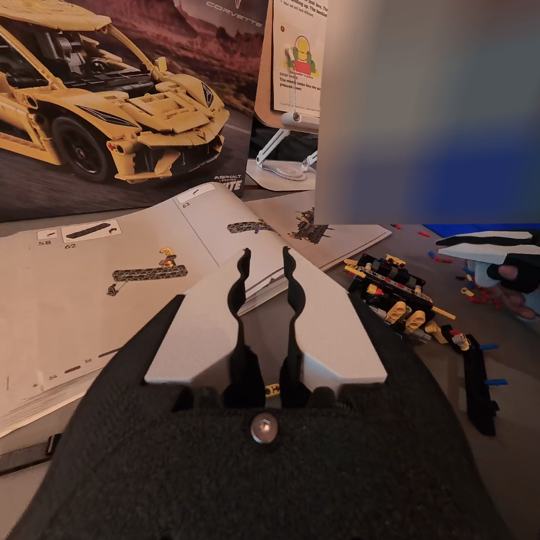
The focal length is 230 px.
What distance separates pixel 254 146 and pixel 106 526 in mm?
2977

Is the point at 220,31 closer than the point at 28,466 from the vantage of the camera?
No

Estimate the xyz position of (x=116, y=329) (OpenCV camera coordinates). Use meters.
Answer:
(-0.126, 0.049, 0.186)

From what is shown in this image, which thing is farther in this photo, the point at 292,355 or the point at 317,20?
the point at 317,20

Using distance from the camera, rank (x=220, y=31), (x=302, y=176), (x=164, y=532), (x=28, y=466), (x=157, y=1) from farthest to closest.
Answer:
(x=302, y=176) > (x=220, y=31) > (x=157, y=1) > (x=28, y=466) > (x=164, y=532)

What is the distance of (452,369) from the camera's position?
235 mm

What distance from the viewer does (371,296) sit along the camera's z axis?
23.2 cm

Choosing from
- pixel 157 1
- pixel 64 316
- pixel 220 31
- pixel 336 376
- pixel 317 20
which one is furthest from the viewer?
pixel 317 20

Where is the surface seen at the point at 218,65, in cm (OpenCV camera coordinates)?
(-6.2, -24.3, 27.0)

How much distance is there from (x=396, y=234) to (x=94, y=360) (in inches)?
19.18

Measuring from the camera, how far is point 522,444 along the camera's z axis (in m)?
0.192

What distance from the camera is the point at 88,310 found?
193mm

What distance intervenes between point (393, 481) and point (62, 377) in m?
0.201

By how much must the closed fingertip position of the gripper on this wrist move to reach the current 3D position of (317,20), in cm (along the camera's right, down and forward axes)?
(7.3, -37.3, 19.9)

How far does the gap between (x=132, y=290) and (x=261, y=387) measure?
149 mm

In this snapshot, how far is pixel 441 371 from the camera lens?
0.751 feet

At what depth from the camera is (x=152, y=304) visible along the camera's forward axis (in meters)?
0.210

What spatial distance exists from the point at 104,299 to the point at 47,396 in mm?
80

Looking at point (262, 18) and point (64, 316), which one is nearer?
point (64, 316)

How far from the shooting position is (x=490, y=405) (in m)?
0.194

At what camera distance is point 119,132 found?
253 mm

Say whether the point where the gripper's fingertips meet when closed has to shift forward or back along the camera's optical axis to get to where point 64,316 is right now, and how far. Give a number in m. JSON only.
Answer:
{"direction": "forward", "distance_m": 0.032}

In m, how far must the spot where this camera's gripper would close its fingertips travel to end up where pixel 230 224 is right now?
0.140

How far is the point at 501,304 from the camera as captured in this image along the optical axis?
1.119ft

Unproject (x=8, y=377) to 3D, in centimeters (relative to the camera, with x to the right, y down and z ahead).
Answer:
(-17.0, 7.0, 14.8)

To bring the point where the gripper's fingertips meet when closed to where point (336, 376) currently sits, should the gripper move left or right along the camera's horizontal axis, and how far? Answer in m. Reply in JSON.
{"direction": "right", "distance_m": 0.019}

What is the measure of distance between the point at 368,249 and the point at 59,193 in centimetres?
42.2
